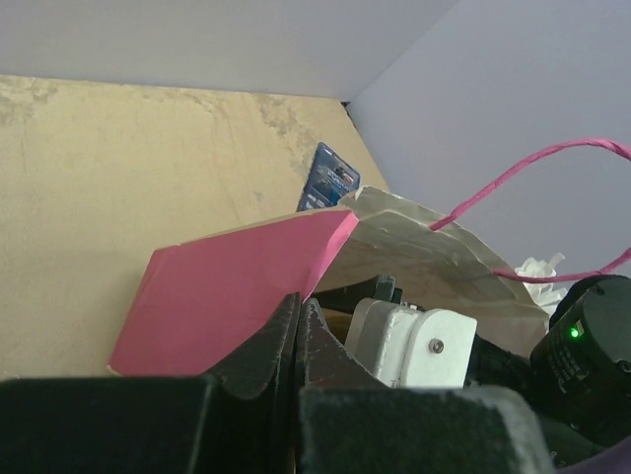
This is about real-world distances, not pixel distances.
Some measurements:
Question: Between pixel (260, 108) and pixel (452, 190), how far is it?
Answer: Roughly 405 millimetres.

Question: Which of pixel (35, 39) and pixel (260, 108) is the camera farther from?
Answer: Pixel (260, 108).

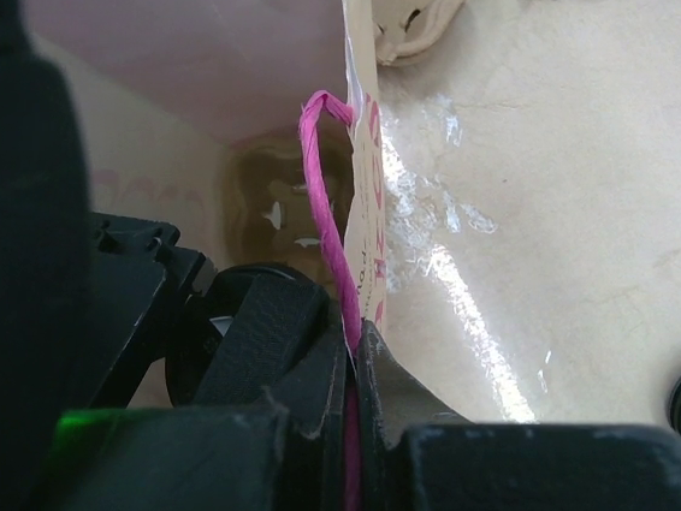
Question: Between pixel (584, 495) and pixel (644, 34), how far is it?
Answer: Roughly 443 millimetres.

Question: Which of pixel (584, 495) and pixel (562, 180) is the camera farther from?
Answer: Pixel (562, 180).

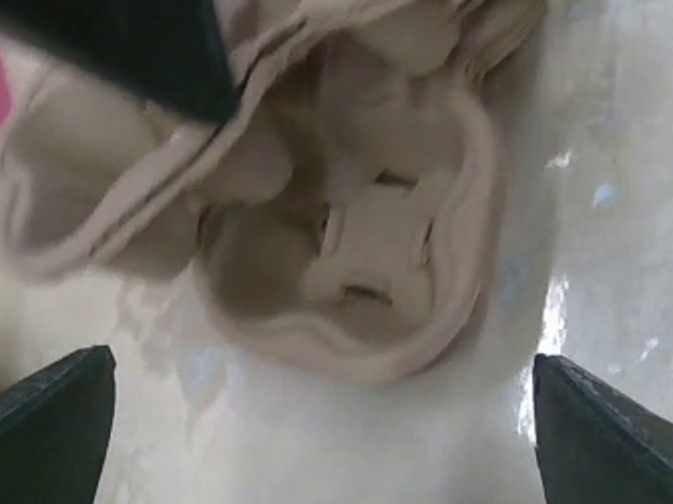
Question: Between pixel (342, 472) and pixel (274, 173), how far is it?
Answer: Roughly 128 millimetres.

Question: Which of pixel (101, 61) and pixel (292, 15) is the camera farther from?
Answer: Pixel (292, 15).

